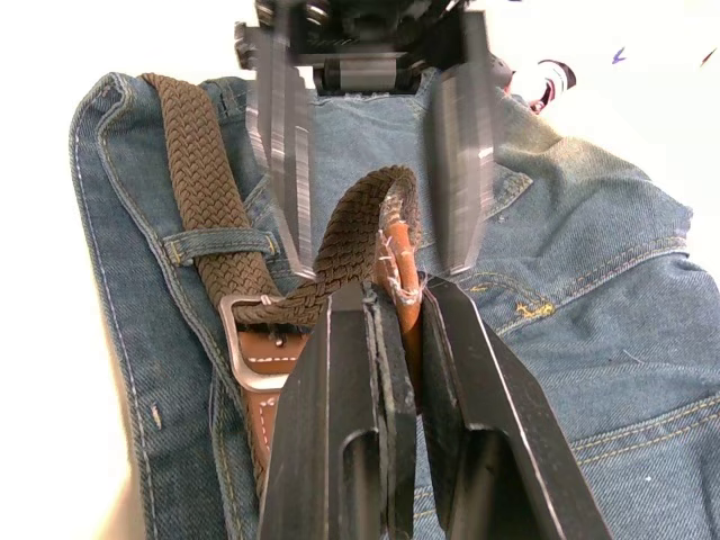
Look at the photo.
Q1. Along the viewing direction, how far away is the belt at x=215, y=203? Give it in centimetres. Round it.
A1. 21 centimetres.

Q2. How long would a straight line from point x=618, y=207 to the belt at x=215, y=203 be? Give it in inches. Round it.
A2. 9 inches.

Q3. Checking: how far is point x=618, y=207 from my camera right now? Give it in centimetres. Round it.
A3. 26 centimetres.

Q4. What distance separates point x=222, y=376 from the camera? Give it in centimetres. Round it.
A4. 15 centimetres.

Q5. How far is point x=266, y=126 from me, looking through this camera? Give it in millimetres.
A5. 116 millimetres.

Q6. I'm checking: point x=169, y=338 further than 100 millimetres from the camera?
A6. Yes.

